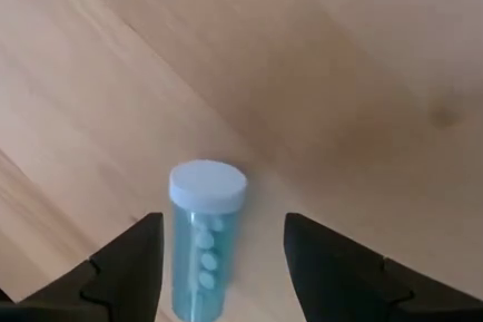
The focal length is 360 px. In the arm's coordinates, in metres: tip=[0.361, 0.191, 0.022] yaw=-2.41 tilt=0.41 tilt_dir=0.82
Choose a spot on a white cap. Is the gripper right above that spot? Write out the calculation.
White cap: at (207, 182)
Where the gripper would land: (243, 206)
Gap right in the picture: about -0.012 m
Gap up in the picture: about 0.007 m
Picture right, in the arm's axes = (cos(yaw), sin(yaw)) = (cos(-2.41), sin(-2.41)) = (-0.744, -0.668)
Picture up, in the arm's axes = (-sin(yaw), cos(yaw)) = (0.668, -0.744)
Move = gap right * picture right + gap up * picture up = -0.012 * (-0.744, -0.668) + 0.007 * (0.668, -0.744) = (0.014, 0.003) m
Goal = tip + move = (0.361, 0.191) + (0.014, 0.003) = (0.375, 0.194) m
Distance to move = sqrt(0.014^2 + 0.003^2) = 0.014 m
Lined up (within 0.02 m)? 0.014 < 0.02, so yes
